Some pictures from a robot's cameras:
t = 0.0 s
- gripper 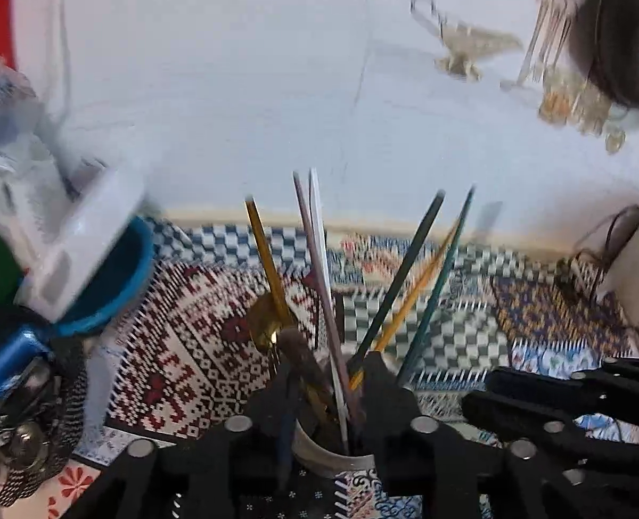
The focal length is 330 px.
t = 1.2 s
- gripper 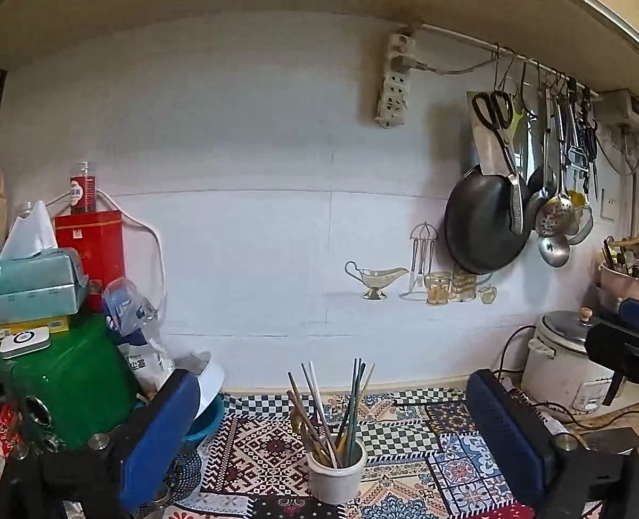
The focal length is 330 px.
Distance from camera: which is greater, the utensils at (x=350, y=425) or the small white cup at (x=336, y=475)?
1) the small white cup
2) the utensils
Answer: 2) the utensils
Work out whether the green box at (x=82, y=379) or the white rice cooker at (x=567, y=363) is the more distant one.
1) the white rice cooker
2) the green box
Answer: 1) the white rice cooker
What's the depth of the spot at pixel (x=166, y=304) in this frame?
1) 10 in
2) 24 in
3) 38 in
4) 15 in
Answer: 2) 24 in
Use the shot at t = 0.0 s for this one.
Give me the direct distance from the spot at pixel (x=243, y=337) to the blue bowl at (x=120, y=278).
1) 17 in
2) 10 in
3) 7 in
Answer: 3) 7 in
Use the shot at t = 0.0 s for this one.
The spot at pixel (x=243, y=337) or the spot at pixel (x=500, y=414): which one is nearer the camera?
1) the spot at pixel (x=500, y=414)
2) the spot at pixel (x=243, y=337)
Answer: 1) the spot at pixel (x=500, y=414)
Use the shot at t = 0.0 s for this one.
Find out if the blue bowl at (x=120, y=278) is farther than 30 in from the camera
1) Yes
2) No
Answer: 2) No
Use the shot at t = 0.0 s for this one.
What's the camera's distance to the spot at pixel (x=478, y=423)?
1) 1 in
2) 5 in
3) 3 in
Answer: 2) 5 in
